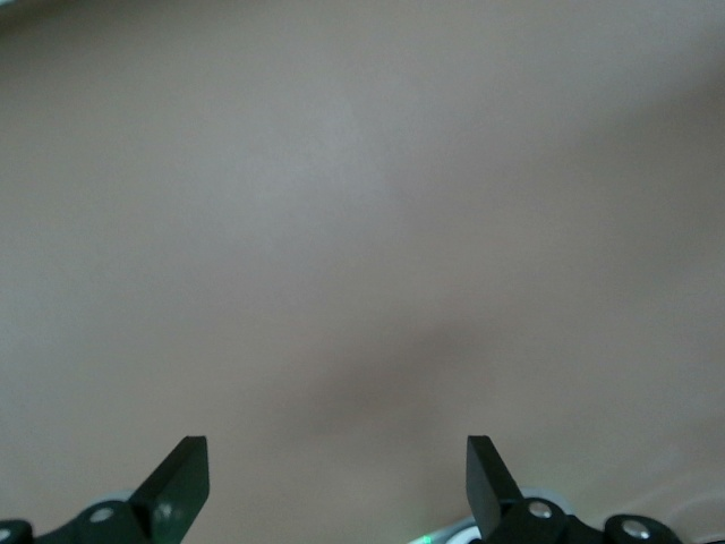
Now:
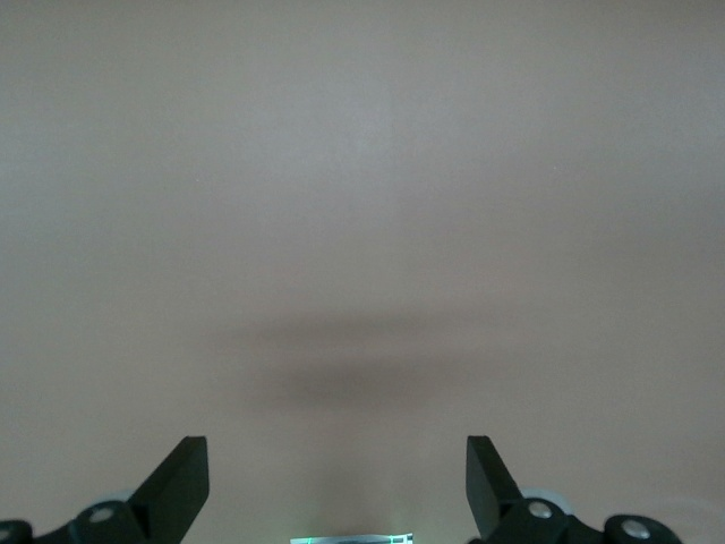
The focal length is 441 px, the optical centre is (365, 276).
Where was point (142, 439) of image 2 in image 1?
[240, 510]
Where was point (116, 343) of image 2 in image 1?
[180, 429]
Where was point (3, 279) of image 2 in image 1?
[53, 411]
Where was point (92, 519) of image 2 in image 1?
on the gripper
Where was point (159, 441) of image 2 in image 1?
[257, 506]
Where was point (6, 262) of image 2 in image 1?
[49, 394]
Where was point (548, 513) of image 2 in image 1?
on the gripper
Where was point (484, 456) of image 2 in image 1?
on the gripper
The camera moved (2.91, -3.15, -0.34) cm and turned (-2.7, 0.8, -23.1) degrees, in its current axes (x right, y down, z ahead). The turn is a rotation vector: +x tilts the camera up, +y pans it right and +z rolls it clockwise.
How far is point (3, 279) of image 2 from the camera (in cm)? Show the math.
Same point in image 1: (53, 411)
Lens distortion: small
Corrected for the turn = (53, 411) rotated by (2.7, -0.8, 23.1) degrees = (22, 256)
Disparity in y = 256 - 279 = -23 px
Pixels from centre = 256 - 276 = -20 px
Depth = (focal length * move down - pixels from centre * move ahead) / disparity = (441 * (-3.15) - (-20) * (-0.34)) / (-23) = (-1389.15 - 6.8) / (-23) = -1395.95 / (-23) = 60.7 cm
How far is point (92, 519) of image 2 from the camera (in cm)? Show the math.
Same point in image 1: it moves with the camera, so can't triangulate
Depth: about 10.3 cm
